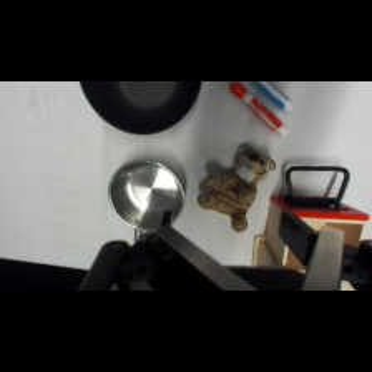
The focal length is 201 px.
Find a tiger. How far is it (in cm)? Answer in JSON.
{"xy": [235, 186], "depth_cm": 34.6}
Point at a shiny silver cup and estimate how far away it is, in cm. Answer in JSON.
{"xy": [146, 191], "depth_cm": 39.9}
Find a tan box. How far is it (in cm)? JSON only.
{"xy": [319, 218], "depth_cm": 30.9}
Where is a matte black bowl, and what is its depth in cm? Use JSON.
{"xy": [142, 103], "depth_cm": 34.7}
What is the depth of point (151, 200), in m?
0.405
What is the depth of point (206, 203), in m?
0.347
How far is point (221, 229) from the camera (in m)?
0.419
